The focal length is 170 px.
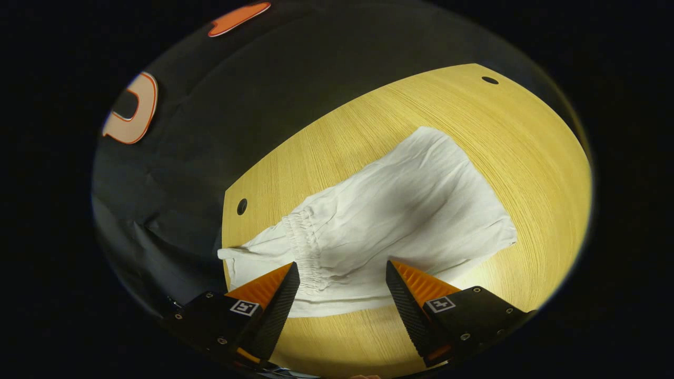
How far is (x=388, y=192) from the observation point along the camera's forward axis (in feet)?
0.710

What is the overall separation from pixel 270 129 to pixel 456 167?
43.8cm

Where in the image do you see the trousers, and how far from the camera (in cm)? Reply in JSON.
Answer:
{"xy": [400, 216], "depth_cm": 19.1}

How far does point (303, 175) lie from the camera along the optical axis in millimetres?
371

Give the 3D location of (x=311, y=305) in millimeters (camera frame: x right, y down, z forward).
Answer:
(-42, 204, 213)

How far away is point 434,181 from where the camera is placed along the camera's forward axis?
0.178 m

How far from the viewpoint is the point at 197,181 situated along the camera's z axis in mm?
434

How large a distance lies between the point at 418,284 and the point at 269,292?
10.6 cm

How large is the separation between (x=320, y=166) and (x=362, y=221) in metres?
0.186

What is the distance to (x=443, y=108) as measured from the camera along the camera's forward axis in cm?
25.8

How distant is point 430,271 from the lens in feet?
0.464

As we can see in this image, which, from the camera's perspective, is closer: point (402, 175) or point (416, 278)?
point (416, 278)

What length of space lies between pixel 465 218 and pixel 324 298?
21.7cm

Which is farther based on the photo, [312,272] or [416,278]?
[312,272]

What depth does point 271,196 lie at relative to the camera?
15.71 inches

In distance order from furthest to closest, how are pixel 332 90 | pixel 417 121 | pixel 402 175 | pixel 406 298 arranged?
pixel 332 90 > pixel 417 121 > pixel 402 175 > pixel 406 298

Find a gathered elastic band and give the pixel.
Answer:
(303,247)

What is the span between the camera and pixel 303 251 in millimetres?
225

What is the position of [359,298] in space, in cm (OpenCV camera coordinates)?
(2.8, 15.5, 17.8)
